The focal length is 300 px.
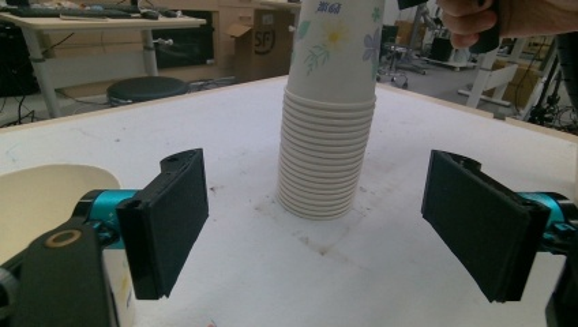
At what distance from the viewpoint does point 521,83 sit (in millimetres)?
2831

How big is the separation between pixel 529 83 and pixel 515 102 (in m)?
0.203

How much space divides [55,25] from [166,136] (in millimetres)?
1162

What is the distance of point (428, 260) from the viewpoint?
0.720 feet

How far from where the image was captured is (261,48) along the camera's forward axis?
2.554 m

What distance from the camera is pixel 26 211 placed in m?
0.145

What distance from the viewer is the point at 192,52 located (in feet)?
8.709

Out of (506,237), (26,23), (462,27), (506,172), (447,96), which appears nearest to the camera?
(506,237)

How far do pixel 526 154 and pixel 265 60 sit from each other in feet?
8.059

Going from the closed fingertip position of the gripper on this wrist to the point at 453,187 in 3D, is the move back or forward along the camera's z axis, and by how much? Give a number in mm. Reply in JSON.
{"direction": "back", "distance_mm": 40}

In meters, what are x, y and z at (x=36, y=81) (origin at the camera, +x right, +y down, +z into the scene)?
(-1.638, -0.532, 1.901)

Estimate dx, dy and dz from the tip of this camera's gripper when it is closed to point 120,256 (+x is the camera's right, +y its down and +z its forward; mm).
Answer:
(-82, 33, 13)

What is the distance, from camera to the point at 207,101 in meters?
0.483

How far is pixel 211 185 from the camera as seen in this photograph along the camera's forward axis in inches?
11.07

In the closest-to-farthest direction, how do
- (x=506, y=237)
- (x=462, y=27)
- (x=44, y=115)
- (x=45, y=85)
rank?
(x=506, y=237) < (x=462, y=27) < (x=45, y=85) < (x=44, y=115)

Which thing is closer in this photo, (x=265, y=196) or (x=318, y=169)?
(x=318, y=169)

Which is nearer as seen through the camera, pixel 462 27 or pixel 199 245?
pixel 199 245

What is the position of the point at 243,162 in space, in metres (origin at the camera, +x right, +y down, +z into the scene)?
(-0.050, 0.000, 0.322)

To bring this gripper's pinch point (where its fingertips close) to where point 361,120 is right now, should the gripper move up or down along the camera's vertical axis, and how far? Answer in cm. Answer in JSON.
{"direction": "up", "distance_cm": 3.8}

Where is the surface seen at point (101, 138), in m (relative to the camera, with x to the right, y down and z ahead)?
(-0.221, -0.029, 0.346)

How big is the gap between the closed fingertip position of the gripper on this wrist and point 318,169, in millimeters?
115

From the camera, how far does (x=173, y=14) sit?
1.571 meters

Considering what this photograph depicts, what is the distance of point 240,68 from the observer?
2.726 metres

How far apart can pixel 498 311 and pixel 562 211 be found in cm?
16.6

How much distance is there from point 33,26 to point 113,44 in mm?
789

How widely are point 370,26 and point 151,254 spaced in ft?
0.594
